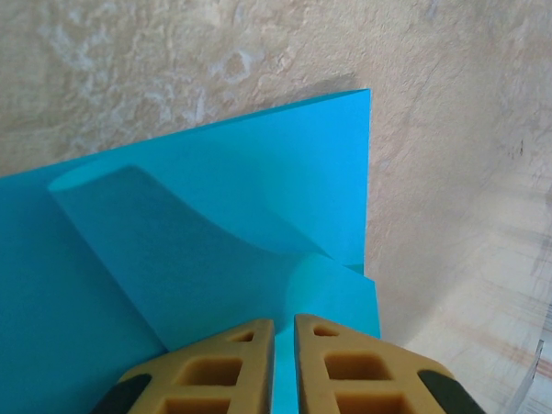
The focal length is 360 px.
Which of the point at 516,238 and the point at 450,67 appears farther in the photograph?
the point at 516,238

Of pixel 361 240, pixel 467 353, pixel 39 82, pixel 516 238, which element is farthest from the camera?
pixel 516 238

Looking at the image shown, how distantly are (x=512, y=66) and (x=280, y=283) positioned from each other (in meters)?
0.169

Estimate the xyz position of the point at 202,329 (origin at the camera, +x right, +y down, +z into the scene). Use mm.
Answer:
(-16, 26, 78)

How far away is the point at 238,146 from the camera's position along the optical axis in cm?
7.3

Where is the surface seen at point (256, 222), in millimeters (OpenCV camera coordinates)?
(-4, 4, 82)

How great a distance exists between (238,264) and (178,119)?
3.5 cm

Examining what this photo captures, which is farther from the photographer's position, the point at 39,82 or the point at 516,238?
the point at 516,238

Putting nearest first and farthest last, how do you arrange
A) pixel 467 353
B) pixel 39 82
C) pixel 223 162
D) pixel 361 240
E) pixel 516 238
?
pixel 39 82, pixel 223 162, pixel 361 240, pixel 467 353, pixel 516 238

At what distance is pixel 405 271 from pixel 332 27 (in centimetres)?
10.1

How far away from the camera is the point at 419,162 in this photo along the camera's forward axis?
0.131 metres

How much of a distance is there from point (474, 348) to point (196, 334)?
0.264 meters

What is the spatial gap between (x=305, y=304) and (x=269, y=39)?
6.8 centimetres

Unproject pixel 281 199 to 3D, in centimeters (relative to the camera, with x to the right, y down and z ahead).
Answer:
(0.1, -0.2, 8.5)

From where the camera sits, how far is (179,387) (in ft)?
0.200

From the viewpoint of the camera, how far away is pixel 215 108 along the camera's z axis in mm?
68

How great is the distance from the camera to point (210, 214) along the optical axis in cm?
7.3

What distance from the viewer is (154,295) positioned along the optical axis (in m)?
0.069

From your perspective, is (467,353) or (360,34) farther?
(467,353)

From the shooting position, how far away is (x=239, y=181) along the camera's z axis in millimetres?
76

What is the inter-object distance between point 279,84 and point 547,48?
21.8 centimetres

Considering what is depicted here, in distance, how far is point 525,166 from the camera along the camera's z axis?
24.0 cm

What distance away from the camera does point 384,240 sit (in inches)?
5.01
